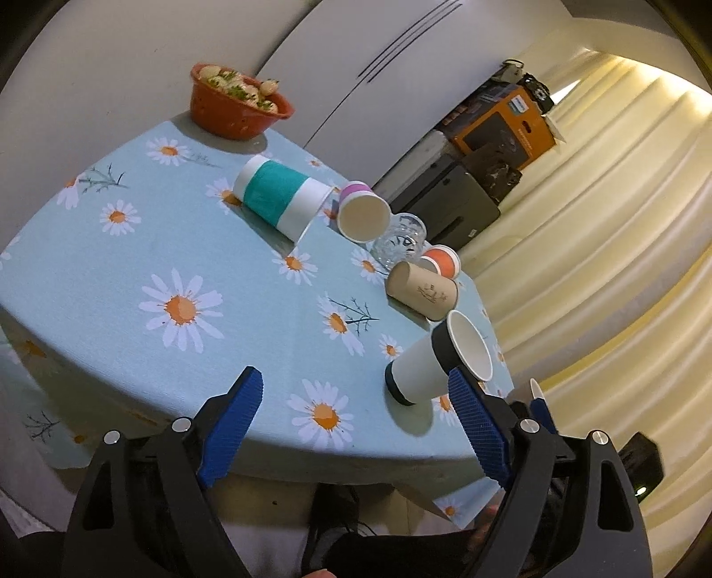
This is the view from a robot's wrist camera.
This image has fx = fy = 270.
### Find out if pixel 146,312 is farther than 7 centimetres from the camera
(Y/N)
Y

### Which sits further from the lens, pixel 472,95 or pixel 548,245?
pixel 472,95

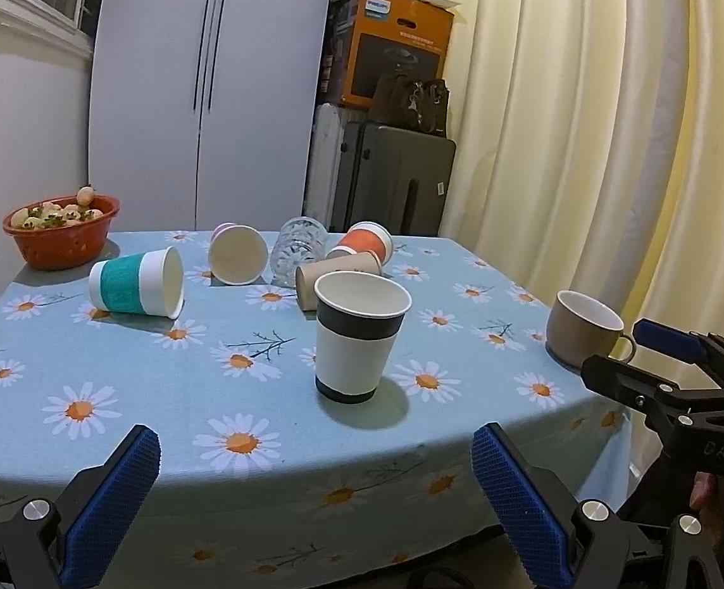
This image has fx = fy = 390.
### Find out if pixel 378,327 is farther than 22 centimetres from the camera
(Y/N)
Y

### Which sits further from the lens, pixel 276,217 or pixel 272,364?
pixel 276,217

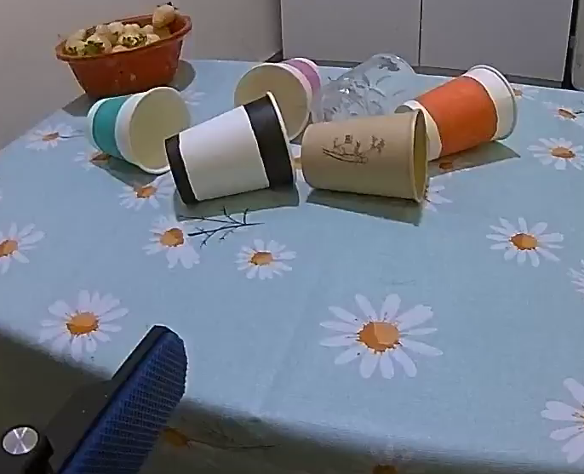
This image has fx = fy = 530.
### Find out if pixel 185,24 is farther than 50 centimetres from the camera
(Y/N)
Y

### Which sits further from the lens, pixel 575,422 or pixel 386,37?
pixel 386,37

